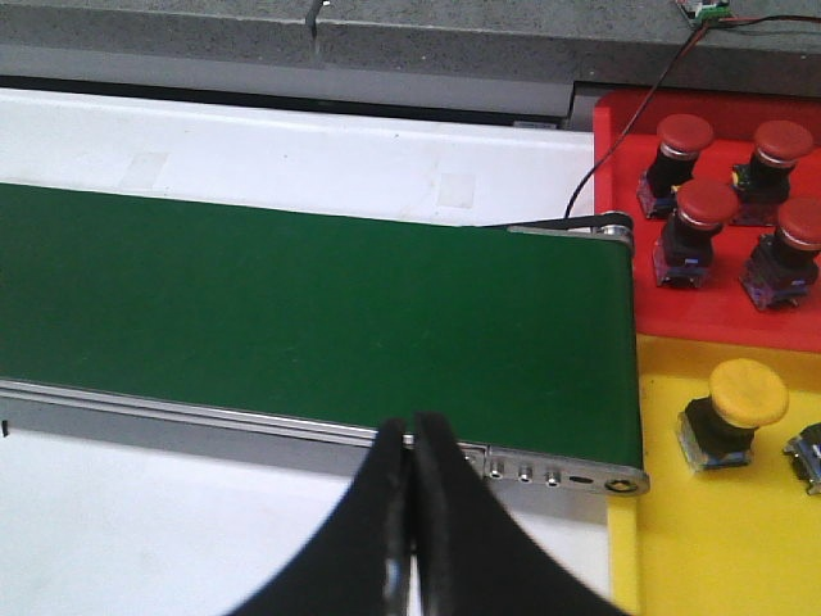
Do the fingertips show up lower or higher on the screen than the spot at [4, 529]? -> higher
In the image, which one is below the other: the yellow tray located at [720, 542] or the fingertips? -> the yellow tray located at [720, 542]
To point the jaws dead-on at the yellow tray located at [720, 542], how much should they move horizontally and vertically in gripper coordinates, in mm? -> right 169, down 181
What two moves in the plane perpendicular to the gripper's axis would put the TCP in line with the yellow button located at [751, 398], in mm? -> right 169, down 91
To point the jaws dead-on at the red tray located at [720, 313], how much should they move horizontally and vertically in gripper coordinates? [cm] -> right 21, down 10
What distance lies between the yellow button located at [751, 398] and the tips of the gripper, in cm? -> 27
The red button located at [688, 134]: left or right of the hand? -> right
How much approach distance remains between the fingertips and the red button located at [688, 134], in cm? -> 36
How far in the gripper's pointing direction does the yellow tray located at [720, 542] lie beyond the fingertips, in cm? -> 18
